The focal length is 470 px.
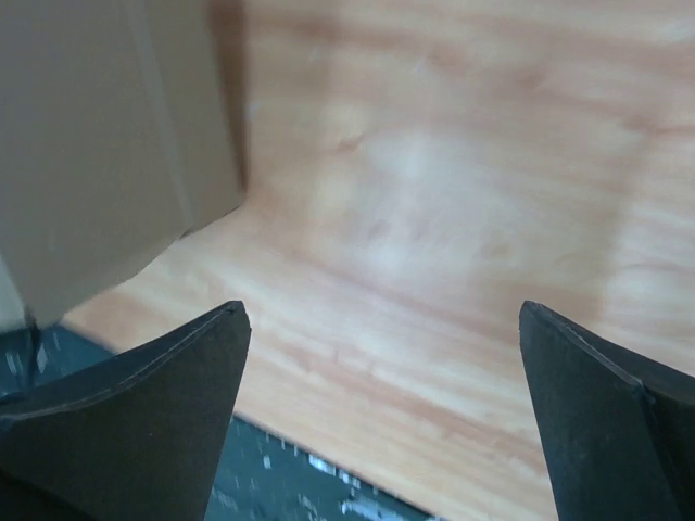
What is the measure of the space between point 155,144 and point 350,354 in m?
0.166

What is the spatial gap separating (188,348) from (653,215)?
0.219 meters

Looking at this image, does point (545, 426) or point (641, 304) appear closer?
point (545, 426)

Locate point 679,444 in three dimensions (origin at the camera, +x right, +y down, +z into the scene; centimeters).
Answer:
(4.8, 2.7, 6.3)

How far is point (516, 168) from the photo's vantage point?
242mm

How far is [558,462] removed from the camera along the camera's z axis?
4.32 inches

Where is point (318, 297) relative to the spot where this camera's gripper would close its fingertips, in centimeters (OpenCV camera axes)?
(-2.4, 0.7, 15.5)

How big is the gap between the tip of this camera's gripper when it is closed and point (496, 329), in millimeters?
134

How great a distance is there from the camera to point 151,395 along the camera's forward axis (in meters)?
0.091

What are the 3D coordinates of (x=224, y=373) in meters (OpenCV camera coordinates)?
(-0.033, 0.031, 0.129)

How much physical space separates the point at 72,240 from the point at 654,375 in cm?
23.5

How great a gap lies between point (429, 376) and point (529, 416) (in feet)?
0.198

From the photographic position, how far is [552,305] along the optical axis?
242 mm

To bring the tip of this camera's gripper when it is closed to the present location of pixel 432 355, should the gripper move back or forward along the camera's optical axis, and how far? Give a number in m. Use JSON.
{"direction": "forward", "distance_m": 0.125}

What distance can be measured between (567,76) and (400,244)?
0.126 m

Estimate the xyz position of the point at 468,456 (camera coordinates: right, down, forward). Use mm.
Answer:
(72, 117, 272)

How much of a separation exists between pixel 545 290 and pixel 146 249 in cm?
21.7

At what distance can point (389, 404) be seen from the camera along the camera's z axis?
291 mm

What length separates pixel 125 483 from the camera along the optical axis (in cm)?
8.3

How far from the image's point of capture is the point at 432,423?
0.280 m

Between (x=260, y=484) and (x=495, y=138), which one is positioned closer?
(x=495, y=138)

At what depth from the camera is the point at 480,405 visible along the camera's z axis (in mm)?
265

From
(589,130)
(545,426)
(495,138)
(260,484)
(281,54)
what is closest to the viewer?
(545,426)

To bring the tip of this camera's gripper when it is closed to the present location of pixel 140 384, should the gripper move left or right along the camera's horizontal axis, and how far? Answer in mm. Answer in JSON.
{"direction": "left", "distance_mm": 43}

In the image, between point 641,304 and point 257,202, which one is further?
point 257,202

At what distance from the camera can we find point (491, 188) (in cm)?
24.9

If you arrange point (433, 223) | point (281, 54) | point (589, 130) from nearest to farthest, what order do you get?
point (589, 130), point (433, 223), point (281, 54)
